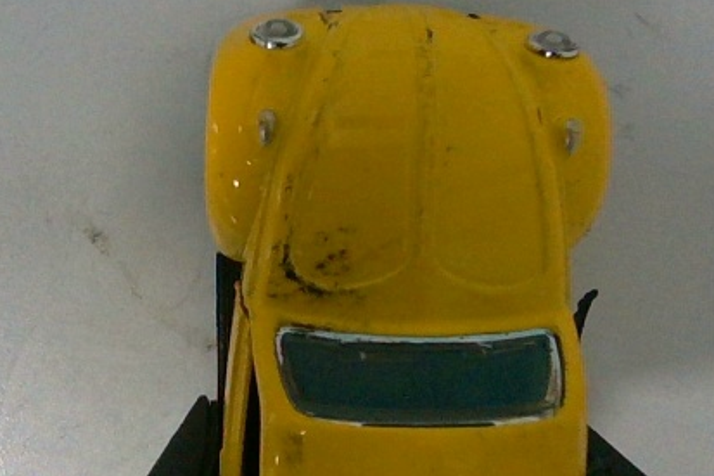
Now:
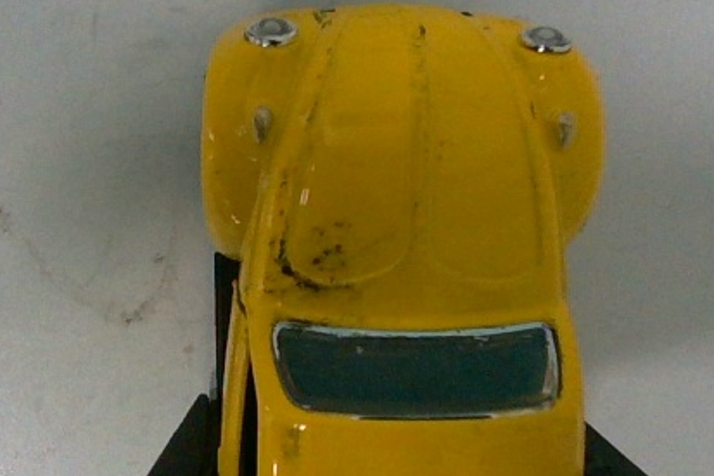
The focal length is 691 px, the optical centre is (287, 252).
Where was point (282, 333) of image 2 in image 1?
moved
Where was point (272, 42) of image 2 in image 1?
moved
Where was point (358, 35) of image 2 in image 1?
moved
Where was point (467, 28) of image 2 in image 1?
moved
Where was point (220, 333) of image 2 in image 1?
on the gripper
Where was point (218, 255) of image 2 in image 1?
on the gripper
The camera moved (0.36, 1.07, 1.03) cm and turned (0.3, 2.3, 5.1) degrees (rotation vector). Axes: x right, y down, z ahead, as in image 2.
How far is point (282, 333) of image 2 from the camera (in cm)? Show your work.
In image 1: it moved, so can't triangulate
Estimated depth ≈ 7.1 cm
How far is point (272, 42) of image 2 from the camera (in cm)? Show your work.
In image 1: it moved, so can't triangulate
Estimated depth ≈ 7.9 cm
